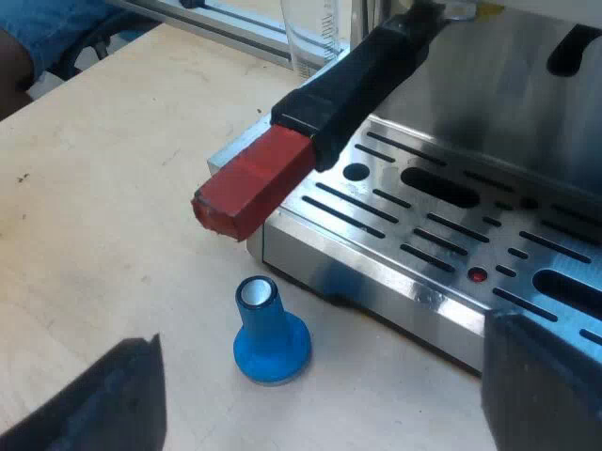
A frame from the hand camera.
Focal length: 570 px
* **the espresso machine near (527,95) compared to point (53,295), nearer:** The espresso machine near (527,95)
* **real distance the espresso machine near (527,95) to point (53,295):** 36.0 cm
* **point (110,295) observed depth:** 43.1 cm
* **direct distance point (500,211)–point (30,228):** 37.7 cm
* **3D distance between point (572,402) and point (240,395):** 30.7 cm
